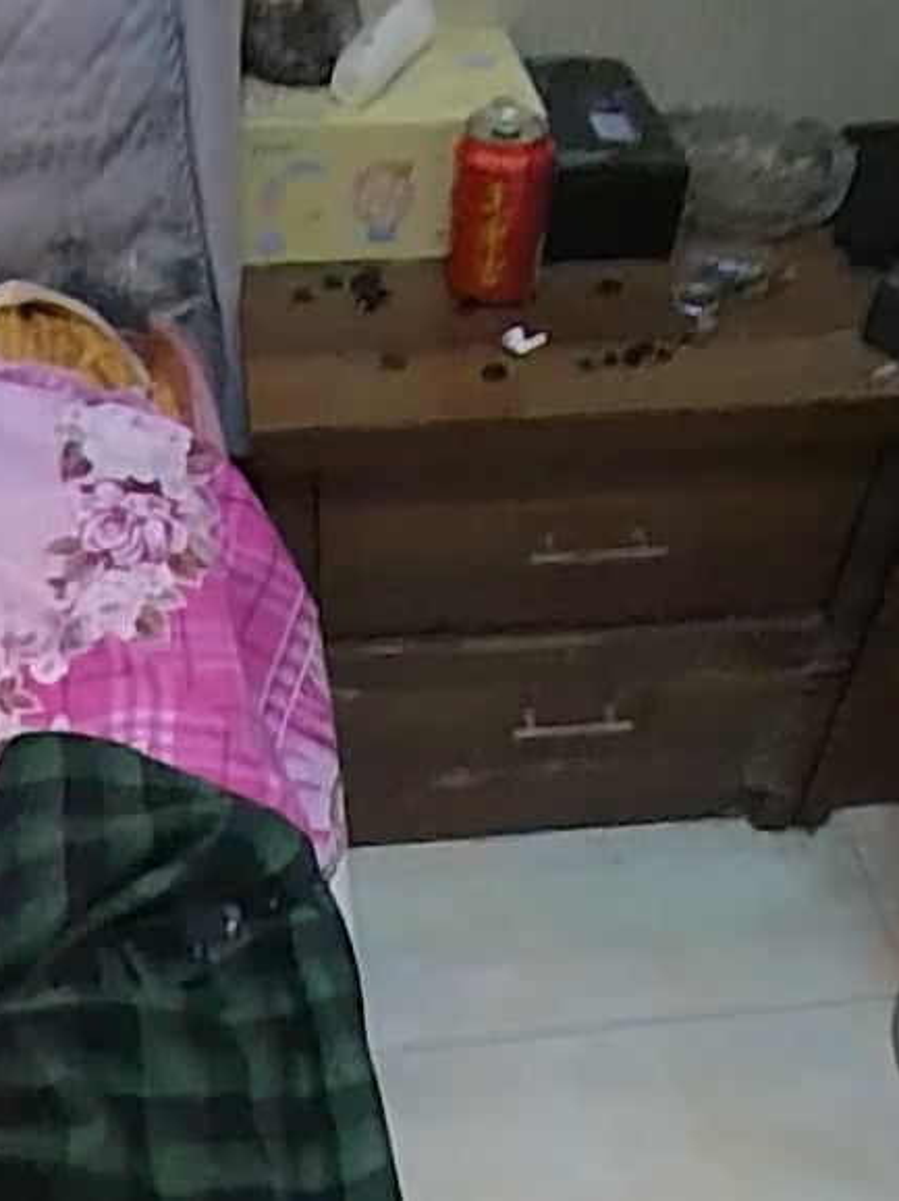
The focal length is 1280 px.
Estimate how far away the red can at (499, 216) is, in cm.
83.9
